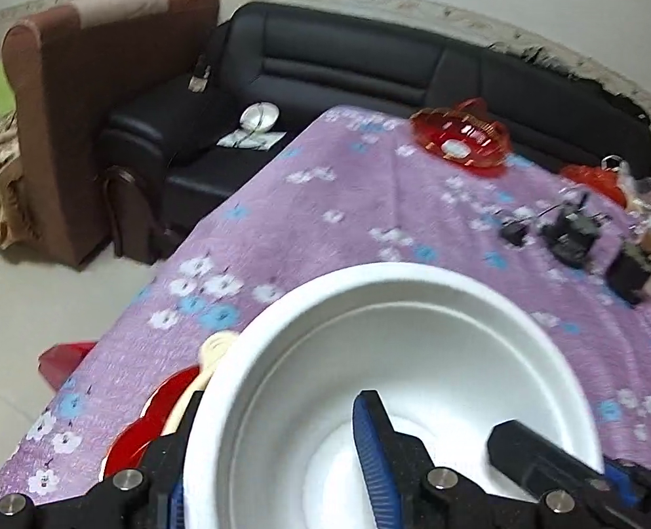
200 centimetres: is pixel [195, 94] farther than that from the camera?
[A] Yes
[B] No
B
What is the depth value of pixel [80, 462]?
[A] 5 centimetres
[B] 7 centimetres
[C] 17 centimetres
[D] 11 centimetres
C
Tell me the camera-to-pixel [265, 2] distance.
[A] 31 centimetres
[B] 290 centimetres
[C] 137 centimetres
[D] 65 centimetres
C
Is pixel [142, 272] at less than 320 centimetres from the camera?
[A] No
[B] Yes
B
